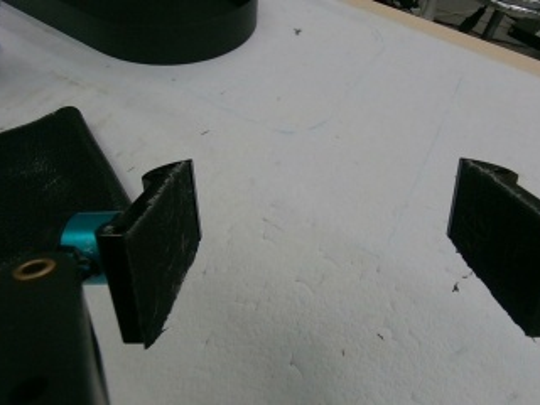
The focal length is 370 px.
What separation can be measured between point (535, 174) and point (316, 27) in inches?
8.55

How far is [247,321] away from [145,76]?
0.635ft

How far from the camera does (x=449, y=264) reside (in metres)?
0.188

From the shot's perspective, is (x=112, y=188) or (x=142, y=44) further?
(x=142, y=44)

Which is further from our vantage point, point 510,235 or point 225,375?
point 225,375

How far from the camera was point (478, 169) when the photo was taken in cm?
9.6

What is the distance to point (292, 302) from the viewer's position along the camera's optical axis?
0.564 feet

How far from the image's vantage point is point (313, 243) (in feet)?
0.629

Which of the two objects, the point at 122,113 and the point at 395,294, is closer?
the point at 395,294

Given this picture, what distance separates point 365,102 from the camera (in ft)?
0.876

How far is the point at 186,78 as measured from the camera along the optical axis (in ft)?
0.889

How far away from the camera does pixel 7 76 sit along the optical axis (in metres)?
0.260

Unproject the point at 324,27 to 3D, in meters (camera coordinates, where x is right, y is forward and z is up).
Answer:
(0.050, 0.330, 0.159)

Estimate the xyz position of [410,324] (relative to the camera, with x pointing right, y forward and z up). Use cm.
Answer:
(6.6, 16.8, -5.8)

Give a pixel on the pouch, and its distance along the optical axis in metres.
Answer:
(14, 203), 0.190 metres

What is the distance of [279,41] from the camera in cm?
31.0

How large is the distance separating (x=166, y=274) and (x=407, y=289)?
131 mm

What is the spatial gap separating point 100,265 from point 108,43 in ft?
0.800
